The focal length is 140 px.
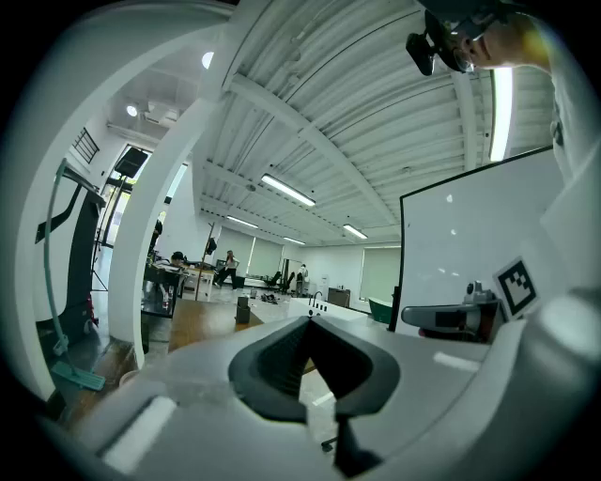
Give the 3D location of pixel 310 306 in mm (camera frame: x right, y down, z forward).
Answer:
(115, 1146, 2422)

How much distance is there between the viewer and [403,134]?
127.7 cm

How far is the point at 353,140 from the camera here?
156.4cm

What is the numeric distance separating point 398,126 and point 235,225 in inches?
207.29

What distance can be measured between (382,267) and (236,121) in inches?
207.03

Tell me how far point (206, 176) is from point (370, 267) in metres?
5.547

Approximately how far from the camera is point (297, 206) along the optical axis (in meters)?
3.572

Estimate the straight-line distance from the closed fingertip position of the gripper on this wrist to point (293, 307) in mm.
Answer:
2921

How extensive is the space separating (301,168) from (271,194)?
110.5cm

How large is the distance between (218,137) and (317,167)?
1699mm

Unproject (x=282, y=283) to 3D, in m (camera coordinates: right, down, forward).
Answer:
(-0.812, 1.505, 5.156)

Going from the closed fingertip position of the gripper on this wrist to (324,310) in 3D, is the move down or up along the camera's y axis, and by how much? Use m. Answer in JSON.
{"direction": "down", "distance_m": 1.073}

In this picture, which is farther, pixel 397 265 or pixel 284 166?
pixel 397 265

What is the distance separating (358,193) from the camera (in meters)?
2.702

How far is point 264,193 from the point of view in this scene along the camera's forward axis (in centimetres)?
301.0

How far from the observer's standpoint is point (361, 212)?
337.7 centimetres

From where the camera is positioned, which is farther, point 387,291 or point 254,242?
point 254,242

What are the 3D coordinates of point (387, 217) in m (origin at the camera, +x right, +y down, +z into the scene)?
(1.917, -0.590, 2.967)

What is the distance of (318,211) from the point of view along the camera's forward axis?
378.9cm

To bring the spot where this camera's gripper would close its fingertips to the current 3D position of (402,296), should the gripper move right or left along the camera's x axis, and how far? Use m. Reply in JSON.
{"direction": "right", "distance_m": 0.520}

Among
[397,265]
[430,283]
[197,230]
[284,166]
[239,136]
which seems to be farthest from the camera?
[197,230]

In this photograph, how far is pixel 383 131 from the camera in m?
1.319

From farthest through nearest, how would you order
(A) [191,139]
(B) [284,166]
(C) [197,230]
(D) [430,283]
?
(C) [197,230]
(B) [284,166]
(A) [191,139]
(D) [430,283]

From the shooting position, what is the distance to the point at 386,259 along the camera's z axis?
439.1cm

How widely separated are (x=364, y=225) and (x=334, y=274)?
2142 millimetres

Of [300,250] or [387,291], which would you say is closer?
[387,291]

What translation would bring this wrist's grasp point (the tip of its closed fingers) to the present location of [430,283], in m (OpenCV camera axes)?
(0.607, 0.142, 0.431)
